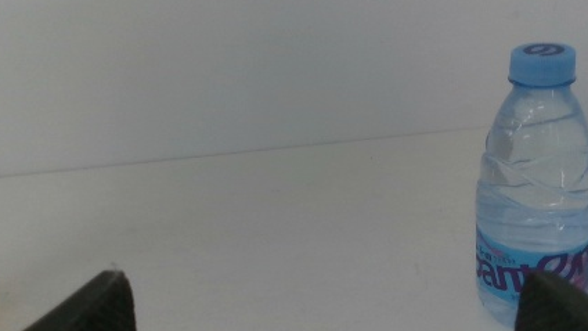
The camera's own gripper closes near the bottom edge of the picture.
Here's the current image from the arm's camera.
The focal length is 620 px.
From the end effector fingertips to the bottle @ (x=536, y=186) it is twenty-five centimetres.
